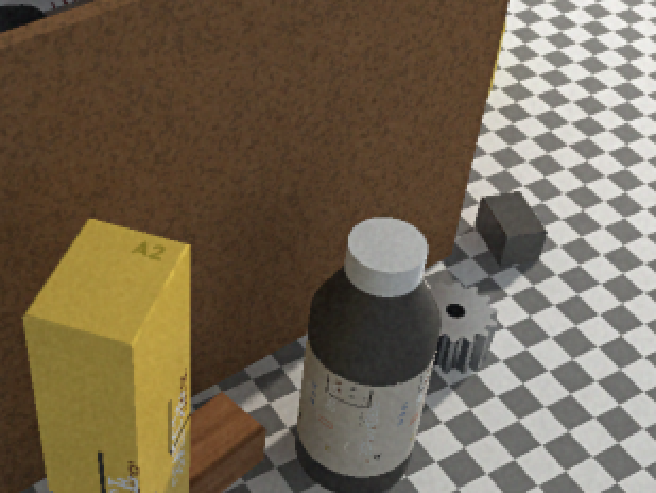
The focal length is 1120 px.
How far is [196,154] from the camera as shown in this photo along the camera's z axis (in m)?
0.423

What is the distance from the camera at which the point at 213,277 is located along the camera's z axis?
47.7cm

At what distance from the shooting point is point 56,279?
12.74 inches

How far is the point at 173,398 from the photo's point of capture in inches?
14.48

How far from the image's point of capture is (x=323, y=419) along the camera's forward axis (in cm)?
46.4

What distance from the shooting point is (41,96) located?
0.357 m

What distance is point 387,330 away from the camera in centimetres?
42.7

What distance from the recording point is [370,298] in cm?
42.4
